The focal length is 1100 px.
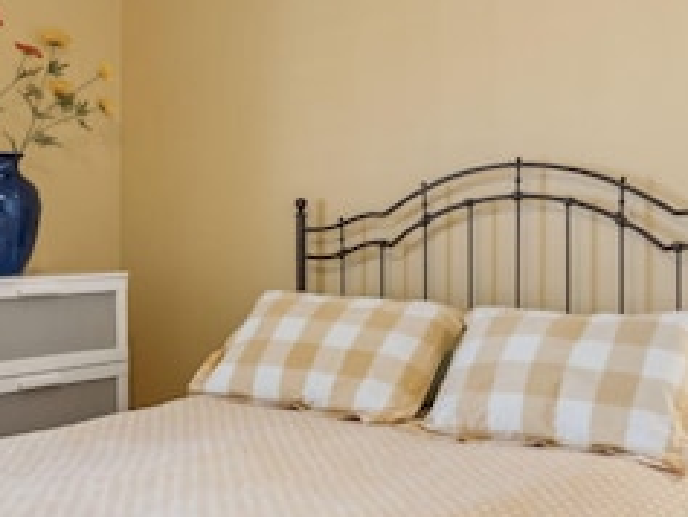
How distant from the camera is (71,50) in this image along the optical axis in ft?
13.6

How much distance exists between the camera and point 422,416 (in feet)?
9.92

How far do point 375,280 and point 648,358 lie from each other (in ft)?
3.97

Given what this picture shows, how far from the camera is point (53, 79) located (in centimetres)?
401

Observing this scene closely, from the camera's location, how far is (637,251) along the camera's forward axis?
10.6ft

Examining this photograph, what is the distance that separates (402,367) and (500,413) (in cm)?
39

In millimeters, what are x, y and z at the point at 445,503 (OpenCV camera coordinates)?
(186, 459, 2089)

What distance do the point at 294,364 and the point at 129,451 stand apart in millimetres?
752

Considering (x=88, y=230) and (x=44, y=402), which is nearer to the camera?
(x=44, y=402)

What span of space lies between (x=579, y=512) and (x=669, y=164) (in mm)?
1405

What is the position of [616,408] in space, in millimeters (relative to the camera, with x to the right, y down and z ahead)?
(625, 346, 2619)

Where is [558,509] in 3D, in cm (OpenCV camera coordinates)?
(39, 47, 209)

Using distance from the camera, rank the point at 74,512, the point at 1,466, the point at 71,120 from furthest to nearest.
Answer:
1. the point at 71,120
2. the point at 1,466
3. the point at 74,512

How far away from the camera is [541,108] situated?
11.1 ft

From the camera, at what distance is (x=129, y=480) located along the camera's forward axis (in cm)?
220

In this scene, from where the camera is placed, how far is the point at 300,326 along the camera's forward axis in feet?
10.8

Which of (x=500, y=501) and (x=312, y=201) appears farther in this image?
(x=312, y=201)

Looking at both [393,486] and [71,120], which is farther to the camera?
[71,120]

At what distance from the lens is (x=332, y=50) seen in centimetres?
381

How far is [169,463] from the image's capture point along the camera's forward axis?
2381mm

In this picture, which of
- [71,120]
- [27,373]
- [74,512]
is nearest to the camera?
[74,512]

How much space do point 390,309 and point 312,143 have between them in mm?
852

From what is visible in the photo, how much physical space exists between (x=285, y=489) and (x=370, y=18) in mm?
2010
